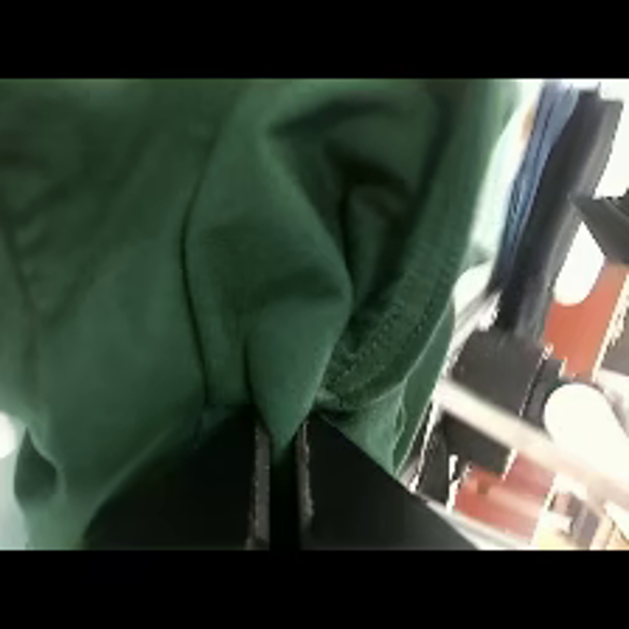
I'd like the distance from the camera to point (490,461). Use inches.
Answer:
24.7
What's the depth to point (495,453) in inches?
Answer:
24.4
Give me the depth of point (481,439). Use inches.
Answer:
24.4
